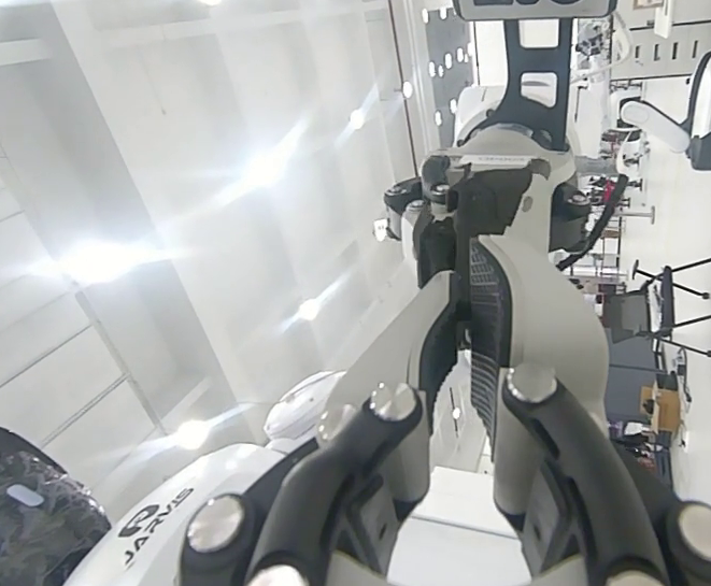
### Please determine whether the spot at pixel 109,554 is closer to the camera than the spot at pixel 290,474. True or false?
false

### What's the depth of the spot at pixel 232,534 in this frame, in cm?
Close to 7.7 centimetres.

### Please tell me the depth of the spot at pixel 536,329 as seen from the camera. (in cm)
The depth is 9.4 centimetres.

